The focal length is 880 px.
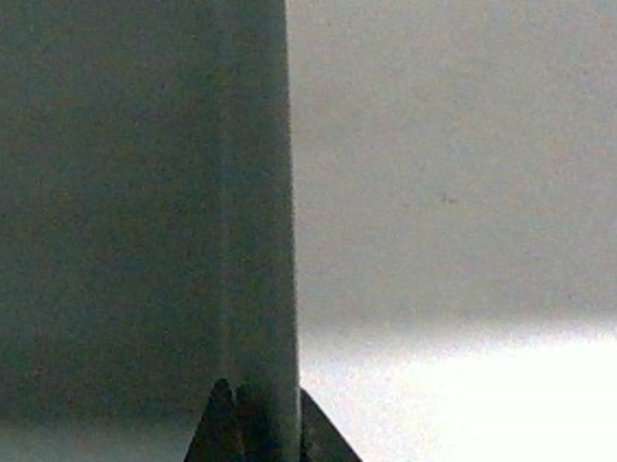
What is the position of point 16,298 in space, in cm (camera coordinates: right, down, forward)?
(-4.1, 0.9, 11.8)

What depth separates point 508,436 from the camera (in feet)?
0.641

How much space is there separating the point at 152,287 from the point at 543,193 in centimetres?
13.1

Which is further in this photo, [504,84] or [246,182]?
[504,84]

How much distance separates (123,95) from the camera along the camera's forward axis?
142mm

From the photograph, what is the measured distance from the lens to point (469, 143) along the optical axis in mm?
237

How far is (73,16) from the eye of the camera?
0.479 ft

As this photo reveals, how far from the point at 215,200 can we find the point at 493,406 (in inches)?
4.00

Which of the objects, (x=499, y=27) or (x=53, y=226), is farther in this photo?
(x=499, y=27)

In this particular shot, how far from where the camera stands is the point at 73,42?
143 millimetres

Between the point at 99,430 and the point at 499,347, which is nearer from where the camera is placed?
the point at 99,430

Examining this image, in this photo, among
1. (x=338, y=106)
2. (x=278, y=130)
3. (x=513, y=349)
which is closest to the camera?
(x=278, y=130)

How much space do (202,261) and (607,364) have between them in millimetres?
117

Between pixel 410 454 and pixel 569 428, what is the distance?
35 millimetres

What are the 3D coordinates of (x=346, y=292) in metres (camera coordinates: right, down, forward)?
(0.008, 0.014, 0.206)

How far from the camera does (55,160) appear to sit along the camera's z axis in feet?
0.431

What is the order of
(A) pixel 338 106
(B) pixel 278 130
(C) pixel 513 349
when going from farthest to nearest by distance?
(A) pixel 338 106, (C) pixel 513 349, (B) pixel 278 130

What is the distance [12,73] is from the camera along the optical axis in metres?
0.137

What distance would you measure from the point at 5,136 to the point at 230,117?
3.7 centimetres

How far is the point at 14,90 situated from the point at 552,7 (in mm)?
178

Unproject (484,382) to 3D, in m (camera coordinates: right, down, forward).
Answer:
(0.038, 0.033, 0.202)

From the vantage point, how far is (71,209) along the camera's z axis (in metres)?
0.128

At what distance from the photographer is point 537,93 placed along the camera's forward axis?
247 mm
